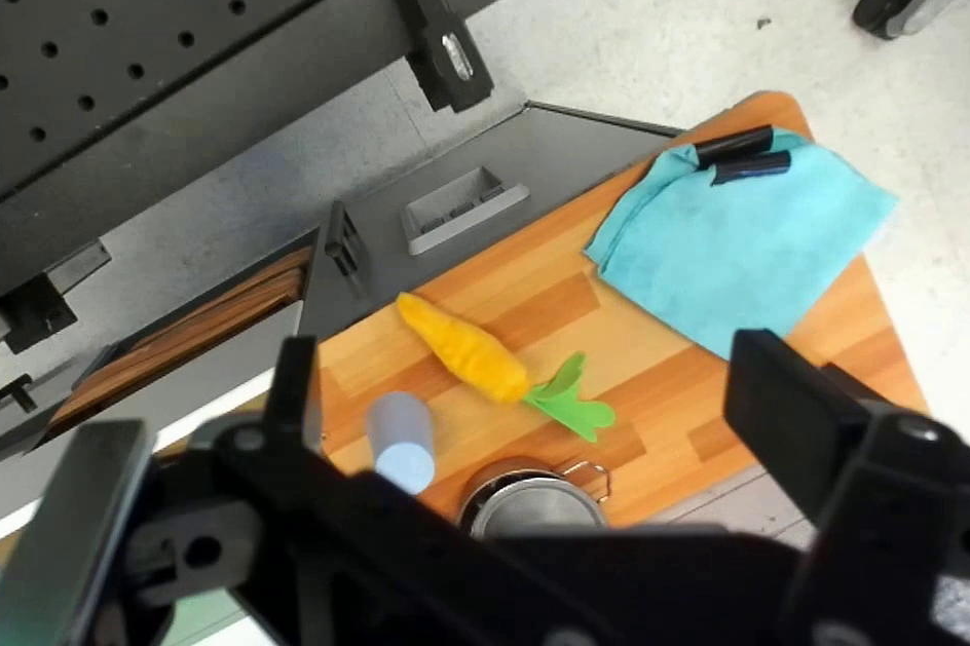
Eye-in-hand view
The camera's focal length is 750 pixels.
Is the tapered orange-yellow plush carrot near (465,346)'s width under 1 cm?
no
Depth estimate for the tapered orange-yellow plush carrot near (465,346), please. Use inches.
It's 19.9 in away.
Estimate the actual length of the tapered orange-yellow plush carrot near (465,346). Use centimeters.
Around 10.8 cm, longest side.
